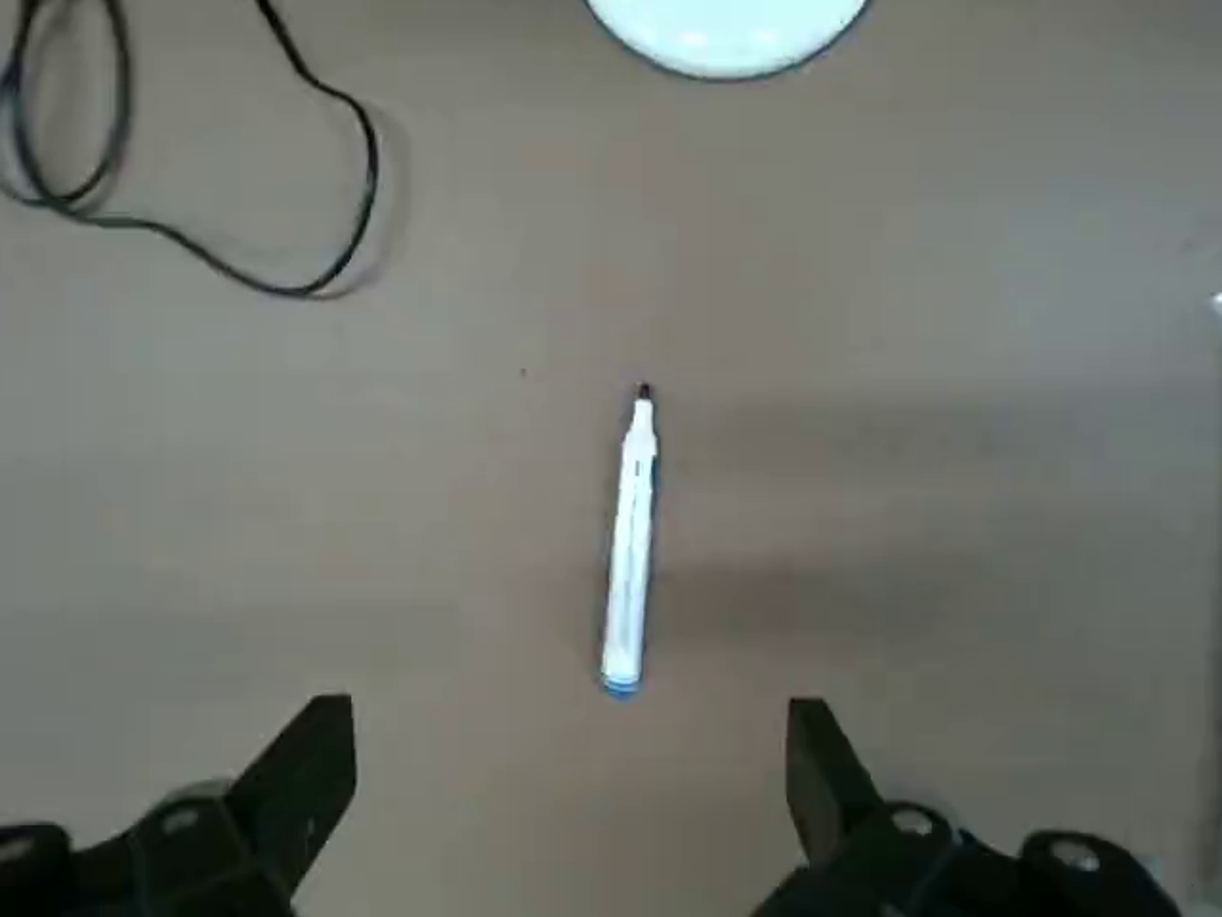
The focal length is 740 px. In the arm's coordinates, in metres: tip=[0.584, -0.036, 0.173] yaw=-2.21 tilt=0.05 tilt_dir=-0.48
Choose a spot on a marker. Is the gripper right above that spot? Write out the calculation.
Marker: at (627, 539)
Going straight down, the gripper lands at: (605, 551)
Error right in the picture ~ 0.010 m
Error up in the picture ~ 0.005 m
Picture right, in the arm's axes = (cos(yaw), sin(yaw)) = (cos(-2.21), sin(-2.21)) = (-0.597, -0.803)
Picture up, in the arm's axes = (-sin(yaw), cos(yaw)) = (0.803, -0.597)
Move = error right * picture right + error up * picture up = 0.010 * (-0.597, -0.803) + 0.005 * (0.803, -0.597) = (-0.002, -0.011) m
Goal = tip + move = (0.584, -0.036) + (-0.002, -0.011) = (0.582, -0.047) m
Length of the move = sqrt((-0.002)**2 + (-0.011)**2) = 0.011 m
Lined up (within 0.02 m)? 0.011 < 0.02, so yes
